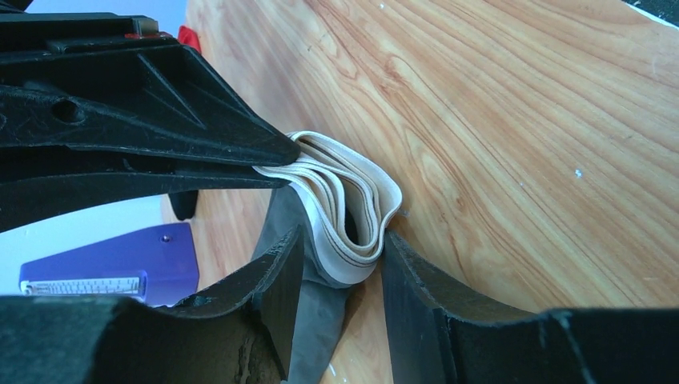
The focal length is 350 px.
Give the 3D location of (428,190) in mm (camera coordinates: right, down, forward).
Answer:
(34, -2, 144)

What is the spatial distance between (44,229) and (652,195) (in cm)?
87.9

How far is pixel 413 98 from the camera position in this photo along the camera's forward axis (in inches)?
5.89

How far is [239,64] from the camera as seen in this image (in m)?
0.337

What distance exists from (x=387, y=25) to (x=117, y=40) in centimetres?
11.9

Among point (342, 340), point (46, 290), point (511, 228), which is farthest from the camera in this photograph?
point (46, 290)

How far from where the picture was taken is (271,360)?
8.2cm

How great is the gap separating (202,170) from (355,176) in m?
0.064

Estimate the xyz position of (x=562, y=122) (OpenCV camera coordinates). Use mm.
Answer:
(64, -21, 101)

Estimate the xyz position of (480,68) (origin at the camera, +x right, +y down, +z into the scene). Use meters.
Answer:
(0.048, -0.045, 0.123)

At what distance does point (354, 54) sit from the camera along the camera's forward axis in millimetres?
184

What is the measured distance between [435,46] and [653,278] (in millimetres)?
105

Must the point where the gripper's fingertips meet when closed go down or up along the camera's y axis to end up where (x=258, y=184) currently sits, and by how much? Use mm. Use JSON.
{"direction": "up", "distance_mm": 22}

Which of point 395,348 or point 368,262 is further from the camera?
point 368,262

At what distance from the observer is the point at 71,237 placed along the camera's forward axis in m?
0.679

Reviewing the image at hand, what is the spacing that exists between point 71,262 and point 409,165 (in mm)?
498

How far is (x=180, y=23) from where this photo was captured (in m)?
0.589

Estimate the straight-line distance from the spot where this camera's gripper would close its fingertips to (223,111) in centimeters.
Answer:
7.5

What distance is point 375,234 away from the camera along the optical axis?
145 millimetres

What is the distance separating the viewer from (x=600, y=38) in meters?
0.093

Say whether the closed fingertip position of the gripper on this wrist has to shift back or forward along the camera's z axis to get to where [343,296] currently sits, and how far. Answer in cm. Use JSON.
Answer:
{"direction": "forward", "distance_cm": 3.2}

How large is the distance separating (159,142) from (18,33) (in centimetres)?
6.8

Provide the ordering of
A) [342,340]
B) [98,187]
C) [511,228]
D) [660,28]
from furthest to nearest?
[342,340] > [98,187] > [511,228] > [660,28]

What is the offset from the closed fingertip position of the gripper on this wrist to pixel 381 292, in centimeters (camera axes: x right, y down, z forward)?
(1.9, 3.0, 1.9)

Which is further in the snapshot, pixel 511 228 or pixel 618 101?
pixel 511 228

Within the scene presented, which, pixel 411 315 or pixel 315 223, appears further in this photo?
pixel 315 223

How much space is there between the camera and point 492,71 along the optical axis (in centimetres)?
11.9
